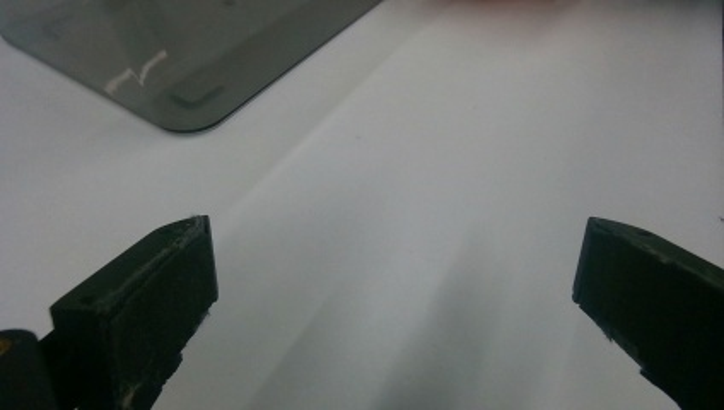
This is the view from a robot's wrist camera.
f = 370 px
point (58, 142) range from camera: 0.177 m
estimated depth of the box at pixel (183, 60): 0.218 m
farther target (point (234, 74), point (219, 248)): point (234, 74)
point (292, 253) distance to camera: 0.152 m
dist point (58, 142) to the box at pixel (183, 60): 0.080 m
distance from camera to point (306, 36): 0.244 m
point (69, 146) / point (234, 74) distance: 0.090 m
